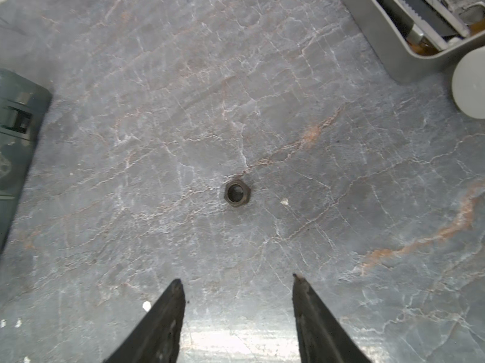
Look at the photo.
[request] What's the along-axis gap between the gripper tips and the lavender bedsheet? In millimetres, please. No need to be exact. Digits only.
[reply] no lavender bedsheet in view
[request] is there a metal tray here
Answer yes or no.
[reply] yes
